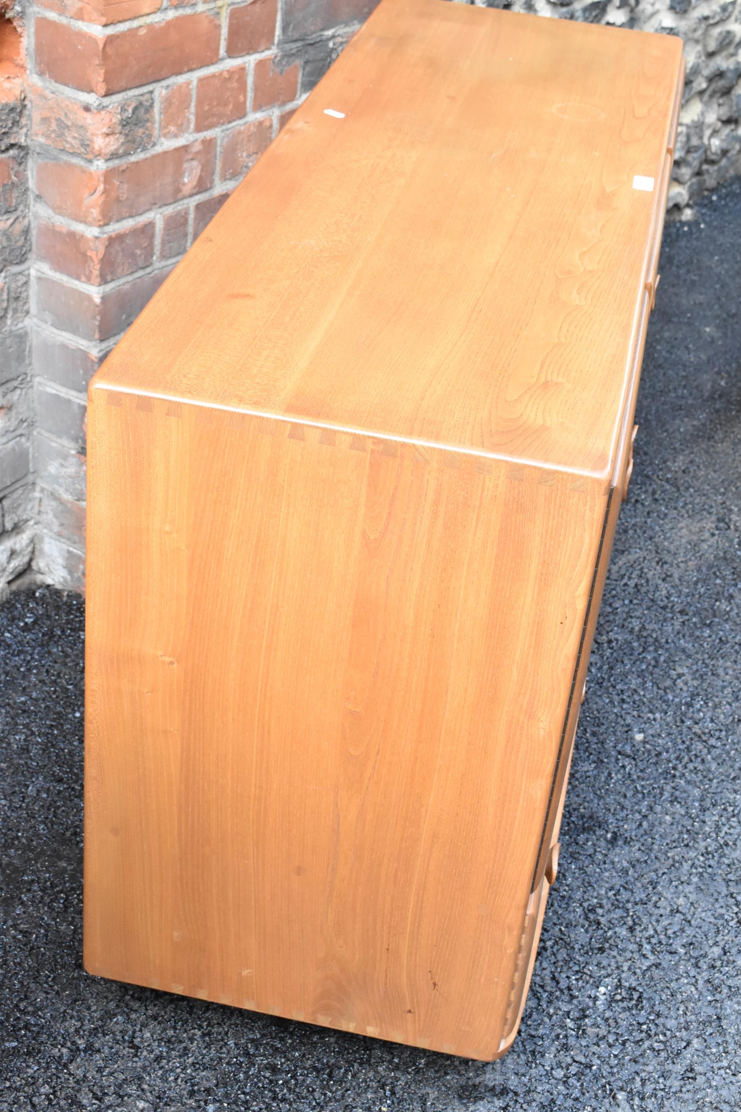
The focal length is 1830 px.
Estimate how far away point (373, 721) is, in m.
1.577
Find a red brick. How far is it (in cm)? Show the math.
Location: (125, 52)
Opposite edges: (38, 61), (218, 43)
Size in pixels = √((218 − 38)² + (61 − 43)²) = 181 px
Actual size ≈ 19.0 cm
Depth = focal length × actual size ÷ size in pixels = 1830 × 19.0 ÷ 181 = 192.1 cm
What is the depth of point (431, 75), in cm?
204.9
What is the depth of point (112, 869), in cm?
169.8
